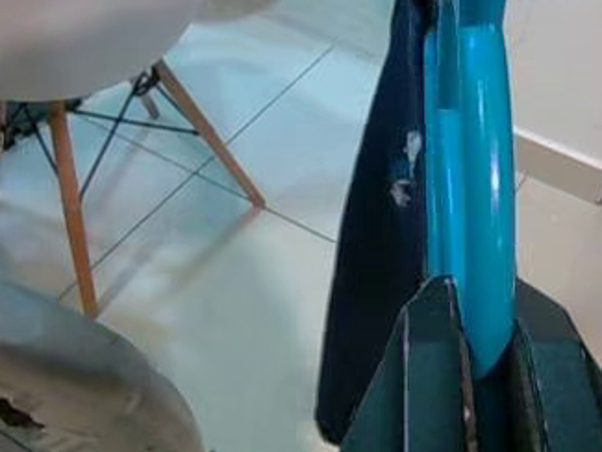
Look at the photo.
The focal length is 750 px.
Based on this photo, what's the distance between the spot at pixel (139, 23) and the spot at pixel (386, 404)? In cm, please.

About 98.0 cm, straight-line.

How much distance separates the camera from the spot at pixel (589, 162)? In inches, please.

Estimated at 46.9 in.

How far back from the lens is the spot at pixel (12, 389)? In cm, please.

Its depth is about 53.3 cm.

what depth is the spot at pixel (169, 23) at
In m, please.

Approximately 1.033 m.

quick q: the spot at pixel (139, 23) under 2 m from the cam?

yes

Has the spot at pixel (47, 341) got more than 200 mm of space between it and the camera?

yes

